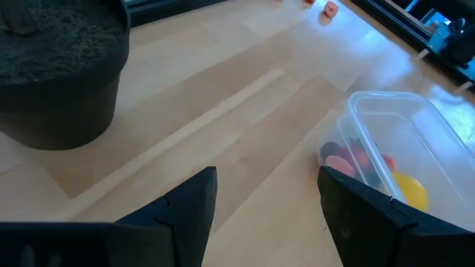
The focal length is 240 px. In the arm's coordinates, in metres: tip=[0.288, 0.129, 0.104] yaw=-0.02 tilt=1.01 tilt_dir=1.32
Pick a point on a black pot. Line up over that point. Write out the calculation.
Black pot: pixel (56, 111)
Going straight down, the gripper lands at: (202, 236)
Gap right in the picture ≈ -0.111 m
Gap up in the picture ≈ 0.047 m
Picture right, in the arm's axes = (cos(yaw), sin(yaw)) = (cos(-0.02), sin(-0.02)) = (1.000, -0.020)
Picture up, in the arm's axes = (-sin(yaw), cos(yaw)) = (0.020, 1.000)
Move = gap right × picture right + gap up × picture up = -0.111 × (1.000, -0.020) + 0.047 × (0.020, 1.000) = (-0.110, 0.049) m
Target = tip + move = (0.288, 0.129) + (-0.110, 0.049) = (0.178, 0.178) m
Length of the move = √((-0.110)² + 0.049²) = 0.120 m
Lined up before the move (within 0.02 m)? 0.120 ≥ 0.02, so no
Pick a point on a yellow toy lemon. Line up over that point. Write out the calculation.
Yellow toy lemon: pixel (414, 192)
Going straight down, the gripper lands at: (202, 236)
Gap right in the picture ≈ 0.201 m
Gap up in the picture ≈ 0.046 m
Picture right, in the arm's axes = (cos(yaw), sin(yaw)) = (cos(-0.02), sin(-0.02)) = (1.000, -0.020)
Picture up, in the arm's axes = (-sin(yaw), cos(yaw)) = (0.020, 1.000)
Move = gap right × picture right + gap up × picture up = 0.201 × (1.000, -0.020) + 0.046 × (0.020, 1.000) = (0.202, 0.042) m
Target = tip + move = (0.288, 0.129) + (0.202, 0.042) = (0.490, 0.171) m
Length of the move = √(0.202² + 0.042²) = 0.206 m
Lined up before the move (within 0.02 m)? 0.206 ≥ 0.02, so no
